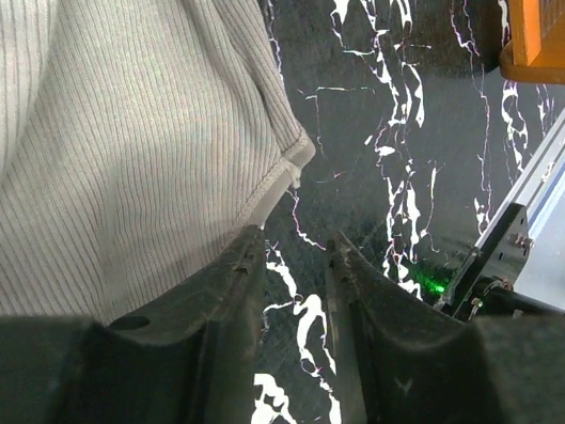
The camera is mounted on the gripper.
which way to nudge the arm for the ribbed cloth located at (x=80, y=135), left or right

left

